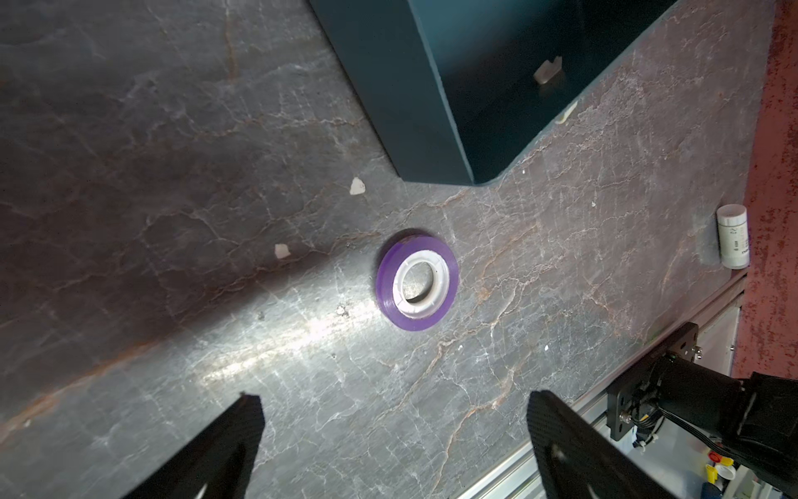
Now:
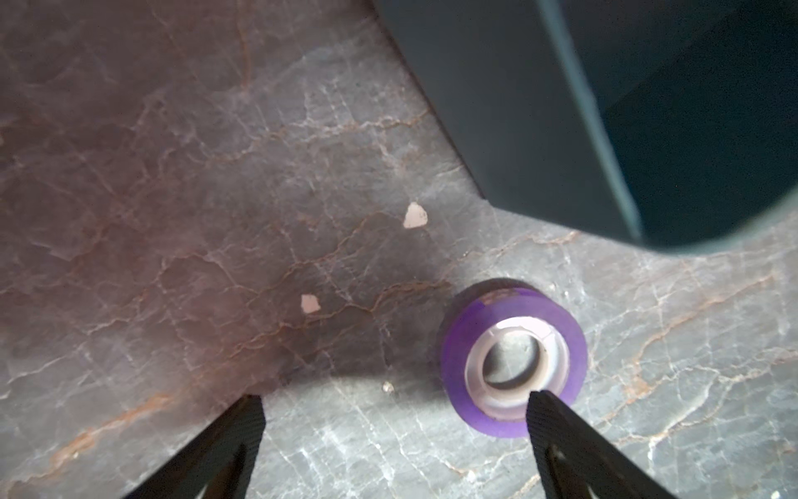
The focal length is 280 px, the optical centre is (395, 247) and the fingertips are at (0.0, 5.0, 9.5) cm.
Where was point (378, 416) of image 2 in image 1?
[333, 333]
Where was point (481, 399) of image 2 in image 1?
[403, 308]
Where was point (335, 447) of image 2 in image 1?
[301, 364]
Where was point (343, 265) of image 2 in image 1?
[308, 221]
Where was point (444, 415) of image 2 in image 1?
[378, 326]
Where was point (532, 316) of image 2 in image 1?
[429, 250]
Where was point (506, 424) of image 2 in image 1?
[418, 321]
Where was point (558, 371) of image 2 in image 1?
[444, 285]
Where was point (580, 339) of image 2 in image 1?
[454, 264]
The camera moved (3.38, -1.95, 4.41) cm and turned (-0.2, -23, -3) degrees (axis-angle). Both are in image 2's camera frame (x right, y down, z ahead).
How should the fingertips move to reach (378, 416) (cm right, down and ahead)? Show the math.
Match in image 1: (333, 333)
Lens distortion: small
With the camera's turn undone = (333, 333) rotated by (0.2, 23, 3) degrees = (443, 331)
Parallax in y = 331 - 416 = -85 px
Pixels from centre = 331 - 247 = 84 px
Depth = (focal length × move down - pixels from centre × move ahead) / parallax = (280 × (-1.95) - 84 × 4.41) / (-85) = (-546 - 370.44) / (-85) = -916.44 / (-85) = 10.8 cm
Right of the camera ≈ -0.7 cm
Down from the camera ≈ 6.1 cm
Offset = (right, down, depth) - fingertips = (-0.7, 6.1, 10.8) - (0.0, 5.0, 9.5) = (-0.7, 1.1, 1.3) cm
Between the fingers? maybe
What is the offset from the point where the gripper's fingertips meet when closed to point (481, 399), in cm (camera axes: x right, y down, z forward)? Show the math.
Match in image 1: (403, 308)
Lens distortion: small
With the camera's turn undone = (403, 308) rotated by (0.2, 23, 3) degrees = (520, 316)
Parallax in y = 316 - 399 = -83 px
Pixels from centre = 316 - 247 = 69 px
Depth = (focal length × move down - pixels from centre × move ahead) / parallax = (280 × (-1.95) - 69 × 4.41) / (-83) = (-546 - 304.29) / (-83) = -850.29 / (-83) = 10.2 cm
Right of the camera ≈ 3.1 cm
Down from the camera ≈ 5.2 cm
Offset = (right, down, depth) - fingertips = (3.1, 5.2, 10.2) - (0.0, 5.0, 9.5) = (3.1, 0.2, 0.7) cm
Between the fingers? maybe
